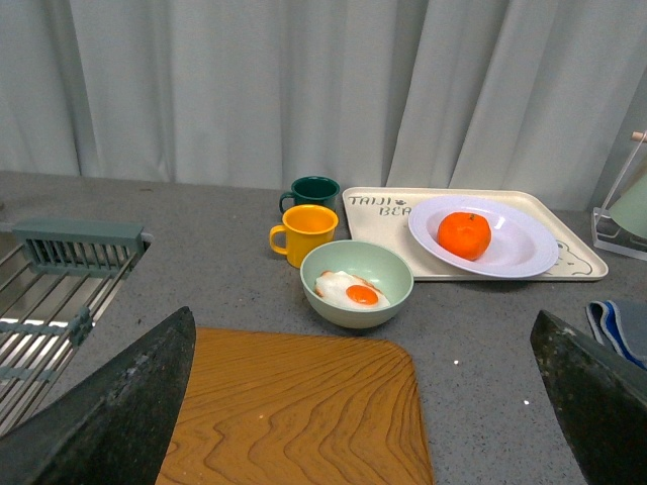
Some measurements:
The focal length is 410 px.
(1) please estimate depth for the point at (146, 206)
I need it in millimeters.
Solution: I'd say 714 mm.
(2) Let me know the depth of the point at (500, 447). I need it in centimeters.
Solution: That's 36.5 cm.
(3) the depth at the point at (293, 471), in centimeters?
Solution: 32.9 cm.
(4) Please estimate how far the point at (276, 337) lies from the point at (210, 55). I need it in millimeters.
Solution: They're about 482 mm apart.
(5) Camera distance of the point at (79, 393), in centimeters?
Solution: That's 6.8 cm.
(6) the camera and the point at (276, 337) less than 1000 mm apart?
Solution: yes
